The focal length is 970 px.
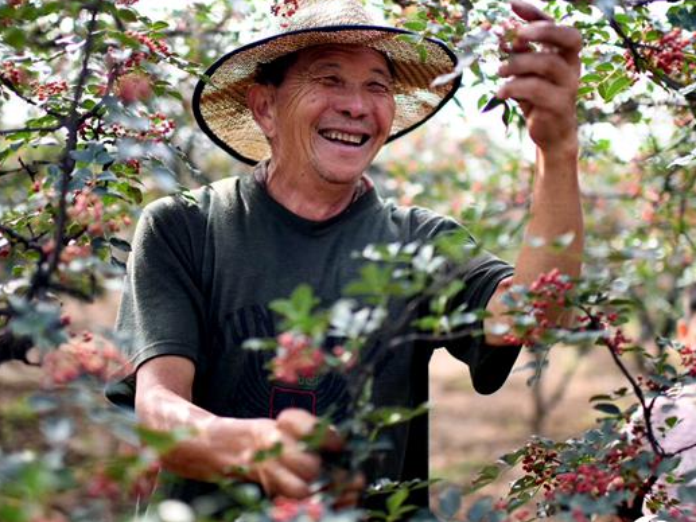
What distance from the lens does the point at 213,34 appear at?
4.21m

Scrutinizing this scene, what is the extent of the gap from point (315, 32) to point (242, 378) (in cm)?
86

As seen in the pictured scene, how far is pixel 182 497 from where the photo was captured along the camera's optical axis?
217cm

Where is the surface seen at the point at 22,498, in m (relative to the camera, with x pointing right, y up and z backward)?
(-0.37, -0.27, -1.10)

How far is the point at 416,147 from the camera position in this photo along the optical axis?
29.3ft

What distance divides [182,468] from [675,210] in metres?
4.33

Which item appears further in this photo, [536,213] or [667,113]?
[667,113]

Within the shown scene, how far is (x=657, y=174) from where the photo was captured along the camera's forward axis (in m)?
3.88

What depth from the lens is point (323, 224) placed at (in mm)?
2412

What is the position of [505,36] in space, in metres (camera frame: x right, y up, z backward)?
(0.30, 0.43, -1.85)

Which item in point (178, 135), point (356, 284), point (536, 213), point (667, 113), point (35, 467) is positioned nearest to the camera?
point (35, 467)

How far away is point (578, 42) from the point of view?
1791 mm

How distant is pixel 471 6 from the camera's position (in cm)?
229

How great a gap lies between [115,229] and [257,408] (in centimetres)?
59

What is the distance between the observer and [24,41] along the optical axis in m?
1.55

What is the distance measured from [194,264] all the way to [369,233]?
437mm

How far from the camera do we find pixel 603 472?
1767 mm

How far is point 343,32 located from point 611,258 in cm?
112

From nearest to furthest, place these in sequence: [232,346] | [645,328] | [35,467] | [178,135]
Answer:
[35,467]
[232,346]
[178,135]
[645,328]

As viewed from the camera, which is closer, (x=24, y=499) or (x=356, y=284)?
(x=24, y=499)

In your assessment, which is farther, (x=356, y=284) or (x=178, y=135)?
(x=178, y=135)

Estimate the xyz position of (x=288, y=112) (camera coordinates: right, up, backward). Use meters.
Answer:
(-0.15, 0.38, -2.47)

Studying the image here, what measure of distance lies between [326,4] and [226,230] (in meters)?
0.63
